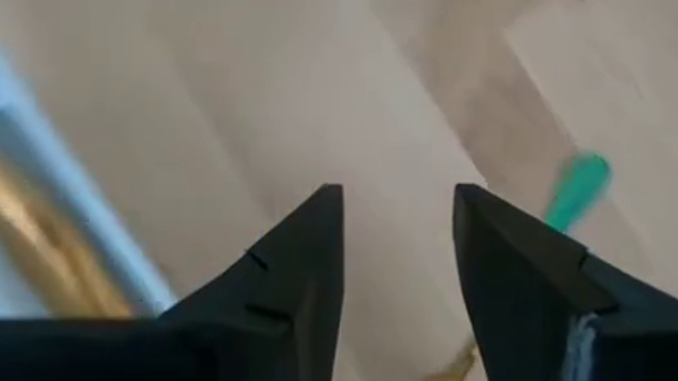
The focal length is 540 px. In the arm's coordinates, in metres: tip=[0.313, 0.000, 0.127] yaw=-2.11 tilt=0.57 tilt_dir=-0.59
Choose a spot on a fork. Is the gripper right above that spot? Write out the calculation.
Fork: pixel (579, 183)
Where the gripper would land: (367, 228)
Offset right in the picture ≈ 0.102 m
Offset up in the picture ≈ 0.021 m
Picture right, in the arm's axes = (cos(yaw), sin(yaw)) = (cos(-2.11), sin(-2.11)) = (-0.513, -0.858)
Picture up, in the arm's axes = (-sin(yaw), cos(yaw)) = (0.858, -0.513)
Move = offset right · picture right + offset up · picture up = 0.102 · (-0.513, -0.858) + 0.021 · (0.858, -0.513) = (-0.034, -0.098) m
New position = tip + move = (0.313, 0.000) + (-0.034, -0.098) = (0.279, -0.098) m
Distance to move = √((-0.034)² + (-0.098)²) = 0.104 m
Lined up (within 0.02 m)? 0.104 ≥ 0.02, so no
